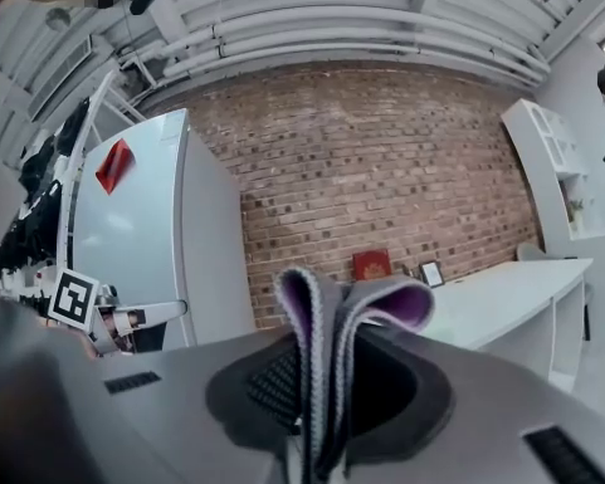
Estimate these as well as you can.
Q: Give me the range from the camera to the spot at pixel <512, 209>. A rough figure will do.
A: around 881 millimeters
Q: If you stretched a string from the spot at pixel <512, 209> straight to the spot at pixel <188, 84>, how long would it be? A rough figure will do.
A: around 2888 millimeters
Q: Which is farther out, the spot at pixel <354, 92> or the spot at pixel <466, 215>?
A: the spot at pixel <354, 92>
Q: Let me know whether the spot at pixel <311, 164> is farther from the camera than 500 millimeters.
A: yes
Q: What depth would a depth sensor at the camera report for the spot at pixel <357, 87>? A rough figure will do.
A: around 1093 millimeters
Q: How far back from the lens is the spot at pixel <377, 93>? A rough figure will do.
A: around 1071 millimeters
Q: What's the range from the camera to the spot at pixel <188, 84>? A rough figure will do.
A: around 1280 millimeters
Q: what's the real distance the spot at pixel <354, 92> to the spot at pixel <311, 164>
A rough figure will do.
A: around 682 millimeters
